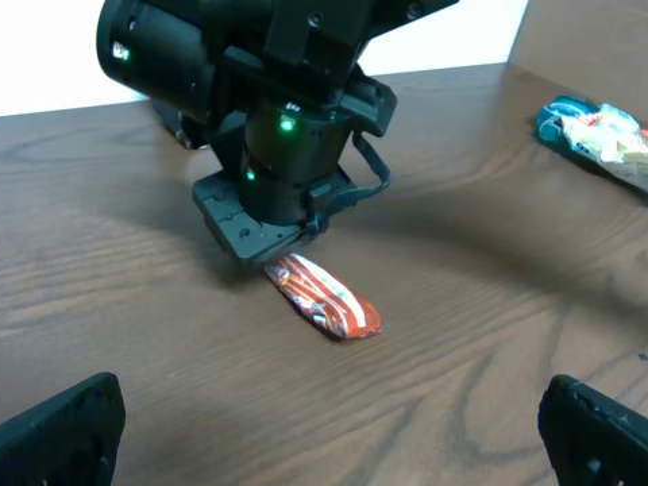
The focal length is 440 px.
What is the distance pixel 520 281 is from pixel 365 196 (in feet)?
0.641

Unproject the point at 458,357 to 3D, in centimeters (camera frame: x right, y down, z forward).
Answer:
(10.4, 8.8, 33.6)

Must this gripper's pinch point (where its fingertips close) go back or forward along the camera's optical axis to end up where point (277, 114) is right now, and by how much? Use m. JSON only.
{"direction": "forward", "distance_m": 0.119}

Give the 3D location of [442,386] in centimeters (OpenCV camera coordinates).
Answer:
(8.5, 10.3, 31.3)

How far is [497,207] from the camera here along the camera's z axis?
515 mm

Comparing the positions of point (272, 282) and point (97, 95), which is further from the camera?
point (97, 95)

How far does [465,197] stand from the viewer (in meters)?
0.521

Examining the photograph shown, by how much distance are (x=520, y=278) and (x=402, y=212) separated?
136mm

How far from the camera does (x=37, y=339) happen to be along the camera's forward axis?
297 millimetres

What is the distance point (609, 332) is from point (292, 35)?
36.9 centimetres

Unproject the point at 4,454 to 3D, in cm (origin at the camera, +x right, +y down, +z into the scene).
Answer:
(-4.9, 3.2, 6.7)

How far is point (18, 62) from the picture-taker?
0.500 metres

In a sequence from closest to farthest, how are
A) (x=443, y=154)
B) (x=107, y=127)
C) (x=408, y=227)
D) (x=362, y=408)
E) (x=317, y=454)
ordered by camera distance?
1. (x=317, y=454)
2. (x=362, y=408)
3. (x=408, y=227)
4. (x=107, y=127)
5. (x=443, y=154)

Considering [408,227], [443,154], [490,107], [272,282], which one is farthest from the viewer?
[490,107]

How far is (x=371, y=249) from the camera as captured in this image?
422 mm

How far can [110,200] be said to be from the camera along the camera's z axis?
16.63 inches

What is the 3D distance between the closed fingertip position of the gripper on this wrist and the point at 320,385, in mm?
215

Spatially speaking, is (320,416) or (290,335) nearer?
(320,416)

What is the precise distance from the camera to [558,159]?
2.103 ft

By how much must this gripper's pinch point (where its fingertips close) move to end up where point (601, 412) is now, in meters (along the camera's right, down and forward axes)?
(0.048, -0.005, -0.021)

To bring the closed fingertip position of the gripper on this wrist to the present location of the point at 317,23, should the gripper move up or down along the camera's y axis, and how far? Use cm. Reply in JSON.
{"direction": "up", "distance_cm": 12.1}

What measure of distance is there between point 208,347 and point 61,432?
0.238 metres

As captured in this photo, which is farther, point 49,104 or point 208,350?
point 49,104

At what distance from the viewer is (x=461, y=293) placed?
0.392m

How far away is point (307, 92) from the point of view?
0.207 metres

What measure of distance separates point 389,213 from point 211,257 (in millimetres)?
195

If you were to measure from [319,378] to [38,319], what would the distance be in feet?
0.666
